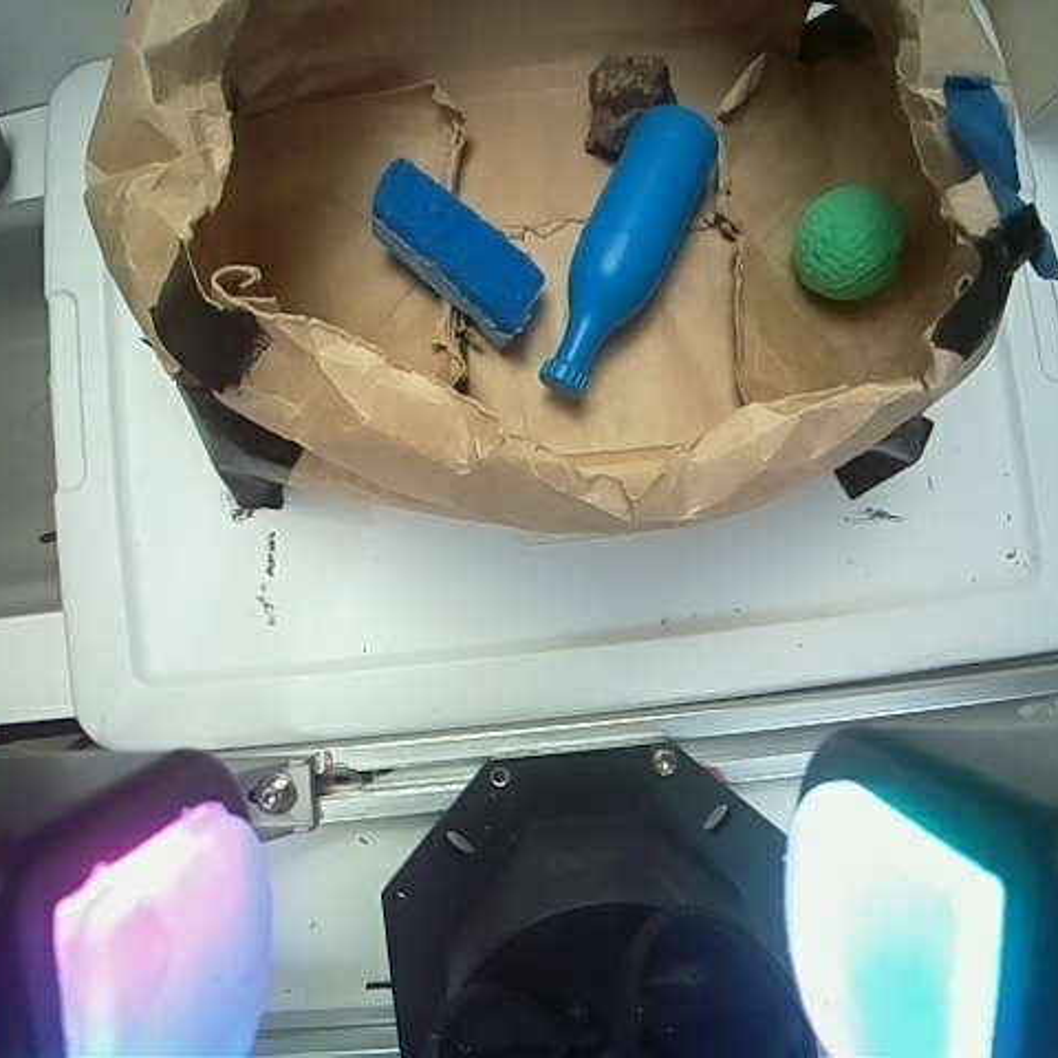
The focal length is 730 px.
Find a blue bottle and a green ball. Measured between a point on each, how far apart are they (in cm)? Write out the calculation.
Blue bottle: at (629, 243), depth ~ 25.2 cm
Green ball: at (849, 252), depth ~ 24.7 cm
Difference in the image plane ~ 7.7 cm
Depth difference = 25.2 - 24.7 = 0.5 cm
Distance = sqrt(difference in the image plane**2 + depth difference**2) = sqrt(7.7**2 + 0.5**2) = 7.7 cm
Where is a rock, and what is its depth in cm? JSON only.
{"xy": [629, 87], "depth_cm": 25.9}
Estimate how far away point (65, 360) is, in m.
0.290
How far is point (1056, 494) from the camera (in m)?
0.267
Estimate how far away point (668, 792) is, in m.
0.252
